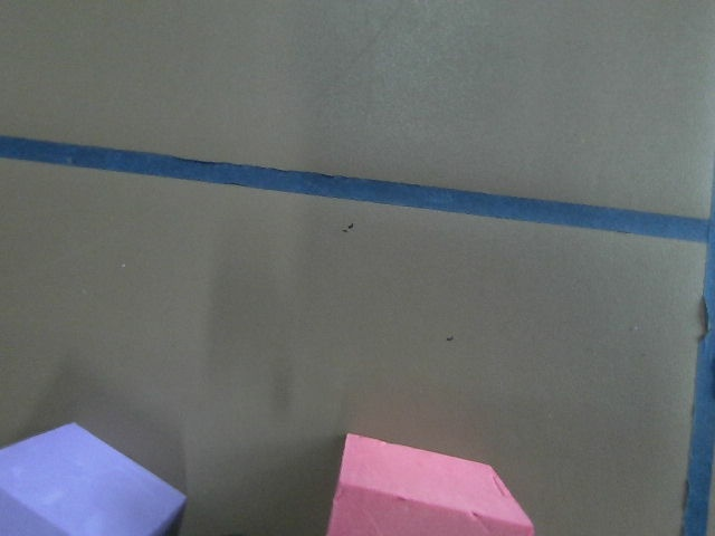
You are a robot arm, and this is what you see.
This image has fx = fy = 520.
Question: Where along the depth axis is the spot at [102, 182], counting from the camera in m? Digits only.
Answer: 0.230

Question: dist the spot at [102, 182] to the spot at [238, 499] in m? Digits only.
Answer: 0.151

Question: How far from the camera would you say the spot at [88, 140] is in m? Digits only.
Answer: 0.232

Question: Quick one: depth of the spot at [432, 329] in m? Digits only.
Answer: 0.222

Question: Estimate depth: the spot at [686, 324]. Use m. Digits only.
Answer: 0.219

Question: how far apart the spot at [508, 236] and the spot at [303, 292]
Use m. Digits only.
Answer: 0.092

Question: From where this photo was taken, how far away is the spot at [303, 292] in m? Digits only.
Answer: 0.225

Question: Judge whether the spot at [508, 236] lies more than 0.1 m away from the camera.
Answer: Yes.

